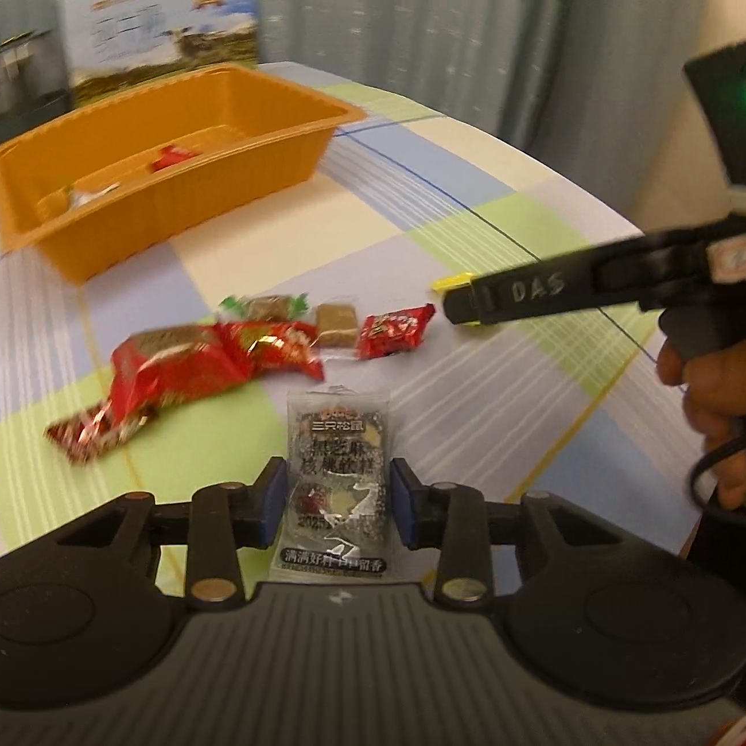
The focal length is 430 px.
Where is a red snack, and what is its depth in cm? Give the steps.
Location: (393, 333)
Endpoints: (358, 340), (426, 325)
Span in the image = sqrt((426 - 358)^2 + (340 - 325)^2) = 70 px
Physical span: about 3.4 cm
Depth = focal length * physical span / span in the image = 430 * 3.4 / 70 = 20.9 cm
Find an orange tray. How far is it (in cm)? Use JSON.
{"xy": [228, 109], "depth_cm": 38.0}
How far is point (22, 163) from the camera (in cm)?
27.0
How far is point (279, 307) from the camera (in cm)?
20.9
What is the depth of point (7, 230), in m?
0.178
